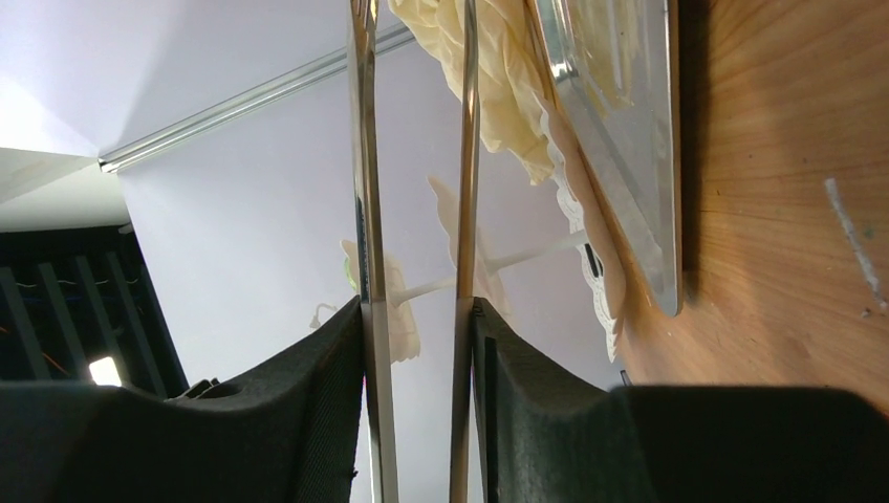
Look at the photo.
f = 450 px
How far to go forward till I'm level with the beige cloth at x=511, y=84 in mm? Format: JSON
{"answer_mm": 392}
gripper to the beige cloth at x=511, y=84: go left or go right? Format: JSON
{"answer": "right"}
